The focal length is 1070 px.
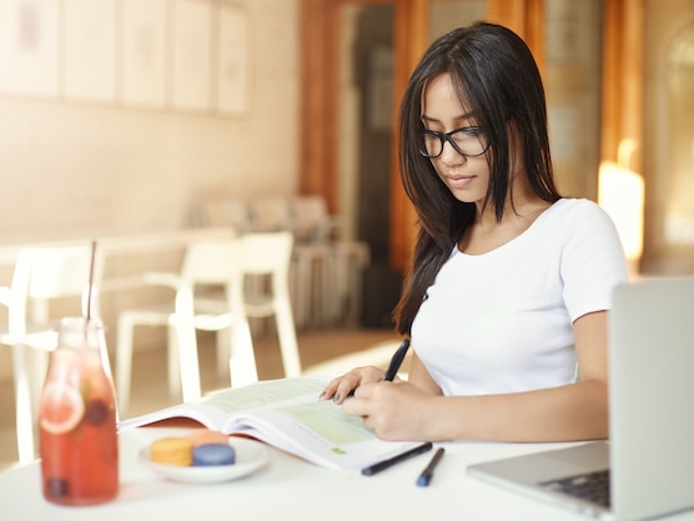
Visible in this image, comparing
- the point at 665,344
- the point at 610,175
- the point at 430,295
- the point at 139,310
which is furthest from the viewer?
the point at 610,175

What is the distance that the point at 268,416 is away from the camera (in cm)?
147

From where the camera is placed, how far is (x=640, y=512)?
3.64 feet

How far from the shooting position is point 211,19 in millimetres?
7495

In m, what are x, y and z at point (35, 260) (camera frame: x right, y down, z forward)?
(-1.23, 0.00, 4.24)

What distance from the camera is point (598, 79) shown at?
24.2 feet

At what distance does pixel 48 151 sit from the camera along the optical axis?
242 inches

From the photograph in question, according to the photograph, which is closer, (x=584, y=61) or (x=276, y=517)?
(x=276, y=517)

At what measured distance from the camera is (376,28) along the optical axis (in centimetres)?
838

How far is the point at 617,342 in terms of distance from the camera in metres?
1.06

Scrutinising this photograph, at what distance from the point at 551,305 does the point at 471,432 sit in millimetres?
338

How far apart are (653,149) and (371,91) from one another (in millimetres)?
2342

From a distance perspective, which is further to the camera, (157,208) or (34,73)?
(157,208)

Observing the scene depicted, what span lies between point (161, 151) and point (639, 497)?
20.6 feet

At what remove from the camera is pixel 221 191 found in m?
7.77

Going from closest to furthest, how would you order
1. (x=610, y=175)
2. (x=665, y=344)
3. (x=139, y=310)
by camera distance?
(x=665, y=344) → (x=139, y=310) → (x=610, y=175)

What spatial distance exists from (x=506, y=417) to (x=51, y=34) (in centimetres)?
525

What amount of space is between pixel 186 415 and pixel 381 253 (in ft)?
23.0

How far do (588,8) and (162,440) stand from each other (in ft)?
22.0

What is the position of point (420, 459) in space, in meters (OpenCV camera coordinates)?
(0.09, 0.26, 1.39)

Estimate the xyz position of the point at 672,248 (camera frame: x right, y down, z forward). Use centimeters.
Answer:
(217, -8, 713)

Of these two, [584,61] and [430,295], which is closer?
[430,295]

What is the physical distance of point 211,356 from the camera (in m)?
6.74
